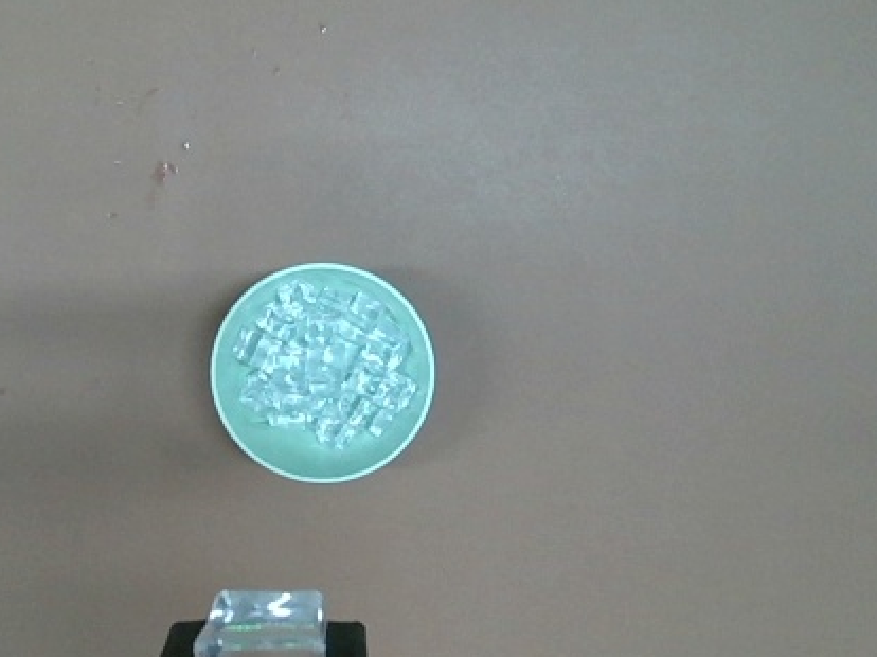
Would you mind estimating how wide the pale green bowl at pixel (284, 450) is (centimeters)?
13.3 cm
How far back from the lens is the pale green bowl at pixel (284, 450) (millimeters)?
516 mm
